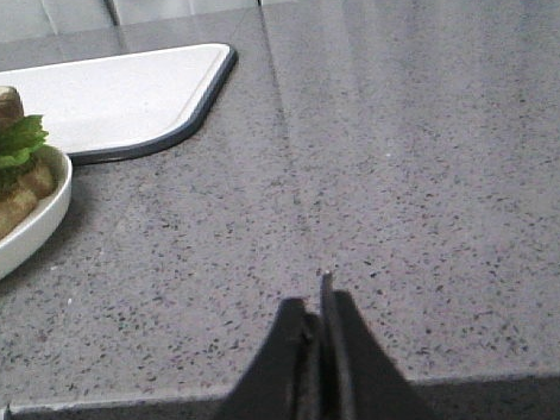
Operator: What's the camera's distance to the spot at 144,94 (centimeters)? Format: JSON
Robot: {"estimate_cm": 48}
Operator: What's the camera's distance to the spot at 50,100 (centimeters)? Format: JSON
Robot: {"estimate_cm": 52}
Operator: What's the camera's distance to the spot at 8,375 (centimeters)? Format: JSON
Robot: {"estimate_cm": 23}
